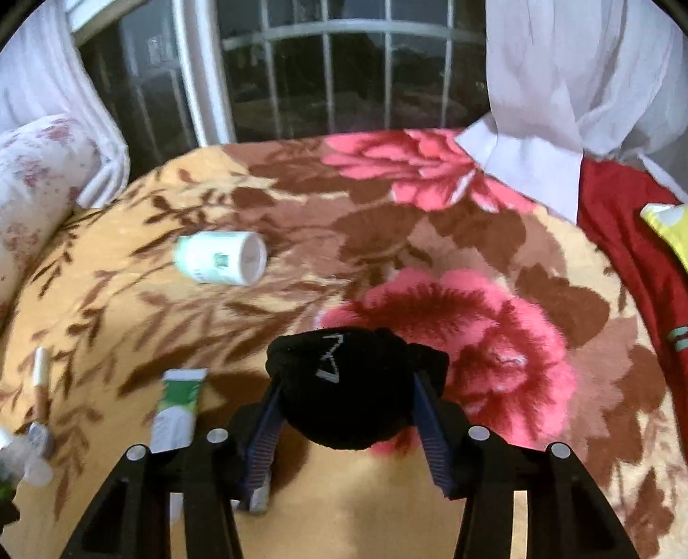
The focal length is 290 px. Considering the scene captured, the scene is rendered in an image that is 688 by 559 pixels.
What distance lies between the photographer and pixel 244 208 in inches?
12.81

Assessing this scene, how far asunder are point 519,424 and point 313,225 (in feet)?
0.85

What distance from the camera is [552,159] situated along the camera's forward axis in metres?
0.28

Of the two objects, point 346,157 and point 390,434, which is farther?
point 346,157

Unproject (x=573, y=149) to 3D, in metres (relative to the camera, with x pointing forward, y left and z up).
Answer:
(0.263, -0.299, 0.183)

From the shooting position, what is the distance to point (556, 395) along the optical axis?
15.7 centimetres

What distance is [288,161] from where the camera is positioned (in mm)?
393

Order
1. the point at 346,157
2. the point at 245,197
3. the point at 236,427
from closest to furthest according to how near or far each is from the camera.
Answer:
the point at 236,427
the point at 245,197
the point at 346,157

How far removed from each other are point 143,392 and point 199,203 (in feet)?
0.83

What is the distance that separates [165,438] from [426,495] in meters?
0.17

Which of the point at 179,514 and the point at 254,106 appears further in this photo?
the point at 254,106

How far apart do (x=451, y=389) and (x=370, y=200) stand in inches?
8.66

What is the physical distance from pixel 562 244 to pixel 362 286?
0.24 m

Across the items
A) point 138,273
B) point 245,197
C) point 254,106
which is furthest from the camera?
point 254,106

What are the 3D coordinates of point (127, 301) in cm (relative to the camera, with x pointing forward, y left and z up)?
(23.6, 22.2, -1.6)

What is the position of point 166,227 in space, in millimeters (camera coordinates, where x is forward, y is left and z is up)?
(319, 227, 73)

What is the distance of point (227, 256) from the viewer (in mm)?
217

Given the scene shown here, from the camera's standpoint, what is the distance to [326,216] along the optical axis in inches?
12.02

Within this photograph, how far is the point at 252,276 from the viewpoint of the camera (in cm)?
23.7

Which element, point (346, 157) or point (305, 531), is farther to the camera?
point (346, 157)

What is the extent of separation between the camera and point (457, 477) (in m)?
0.06

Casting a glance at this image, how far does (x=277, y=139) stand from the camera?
54.5cm

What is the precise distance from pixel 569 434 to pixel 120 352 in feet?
1.22
